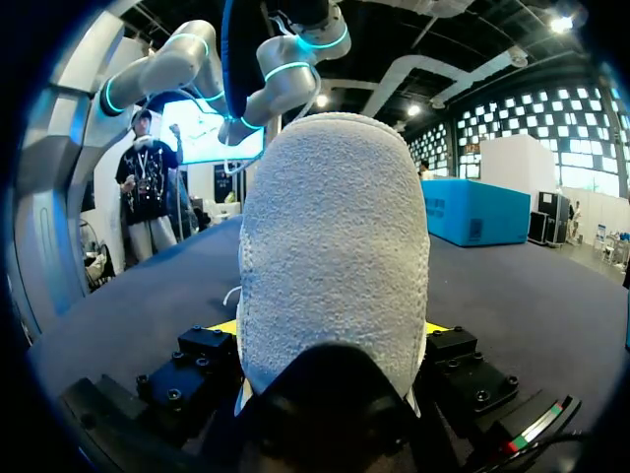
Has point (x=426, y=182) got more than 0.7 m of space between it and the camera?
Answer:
no
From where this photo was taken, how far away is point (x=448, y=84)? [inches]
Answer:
152.6 in
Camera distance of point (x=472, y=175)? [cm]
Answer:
477.8 cm
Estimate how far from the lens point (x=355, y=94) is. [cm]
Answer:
519.7 cm
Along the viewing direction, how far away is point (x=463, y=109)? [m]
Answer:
4.457 m
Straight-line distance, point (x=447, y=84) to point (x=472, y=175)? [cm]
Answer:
284.6 cm
